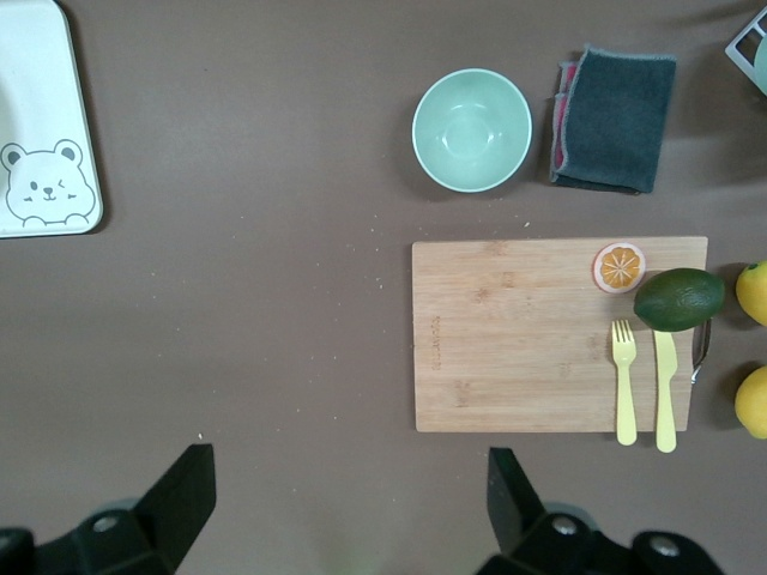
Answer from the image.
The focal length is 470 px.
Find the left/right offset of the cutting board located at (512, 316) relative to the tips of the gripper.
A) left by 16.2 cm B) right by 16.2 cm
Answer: B)
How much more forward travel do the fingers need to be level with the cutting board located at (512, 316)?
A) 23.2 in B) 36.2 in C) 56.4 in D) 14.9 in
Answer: D)
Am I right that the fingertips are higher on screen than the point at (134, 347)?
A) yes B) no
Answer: B)
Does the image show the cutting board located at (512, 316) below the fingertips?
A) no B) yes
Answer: A)
